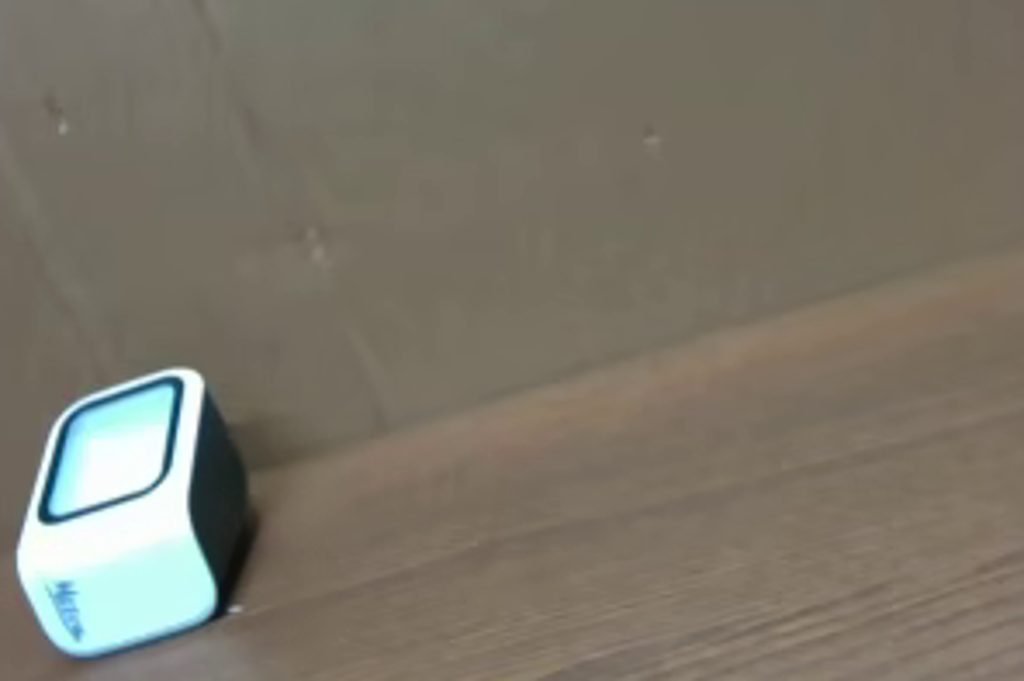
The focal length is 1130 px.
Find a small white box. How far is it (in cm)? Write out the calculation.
Pixel: (140, 506)
Opposite edges: (18, 551), (244, 476)
Apparent size = sqrt((244 - 18)**2 + (551 - 476)**2) = 238 px
True size ~ 11.2 cm
Distance = focal length * true size / apparent size = 1130 * 11.2 / 238 = 53.2 cm
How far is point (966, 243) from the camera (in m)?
0.60
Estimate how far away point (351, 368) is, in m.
0.64
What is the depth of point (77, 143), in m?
0.59
